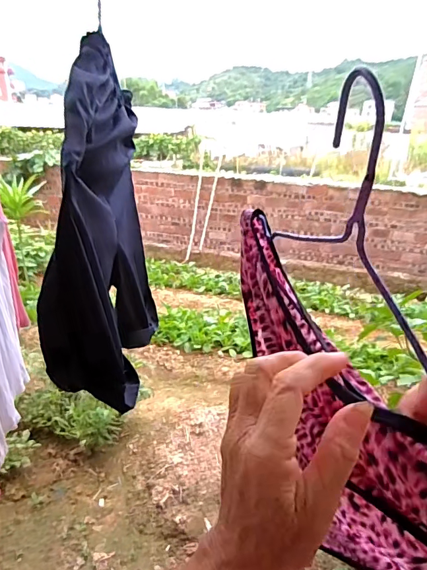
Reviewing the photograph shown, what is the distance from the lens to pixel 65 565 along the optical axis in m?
1.421

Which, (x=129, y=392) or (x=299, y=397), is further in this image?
(x=129, y=392)

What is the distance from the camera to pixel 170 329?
293.9 cm

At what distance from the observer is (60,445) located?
1.886m

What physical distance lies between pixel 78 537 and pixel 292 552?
1.726 m

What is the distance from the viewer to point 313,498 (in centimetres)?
19.6

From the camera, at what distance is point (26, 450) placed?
69.55 inches

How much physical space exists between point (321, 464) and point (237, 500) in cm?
4.9

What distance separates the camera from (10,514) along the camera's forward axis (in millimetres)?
1590

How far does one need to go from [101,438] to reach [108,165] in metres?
1.685

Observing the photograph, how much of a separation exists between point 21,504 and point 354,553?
1795 mm

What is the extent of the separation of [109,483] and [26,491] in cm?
36.1

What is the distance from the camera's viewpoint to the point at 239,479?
208 mm

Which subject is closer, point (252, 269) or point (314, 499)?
point (314, 499)

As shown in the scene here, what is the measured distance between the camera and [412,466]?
223 mm

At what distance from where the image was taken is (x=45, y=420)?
1.893 meters

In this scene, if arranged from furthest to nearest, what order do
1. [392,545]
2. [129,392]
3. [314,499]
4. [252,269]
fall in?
[252,269], [129,392], [392,545], [314,499]

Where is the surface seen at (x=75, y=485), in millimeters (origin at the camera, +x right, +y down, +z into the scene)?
(-629, 922, 1729)

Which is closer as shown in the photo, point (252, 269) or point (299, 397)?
point (299, 397)

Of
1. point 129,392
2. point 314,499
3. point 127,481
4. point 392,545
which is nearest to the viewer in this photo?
point 314,499

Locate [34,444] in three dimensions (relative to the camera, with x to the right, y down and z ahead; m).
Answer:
(-0.843, 0.758, 1.810)

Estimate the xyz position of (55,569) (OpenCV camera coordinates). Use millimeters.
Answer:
(-610, 1095, 1403)

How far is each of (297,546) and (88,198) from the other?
0.991 ft
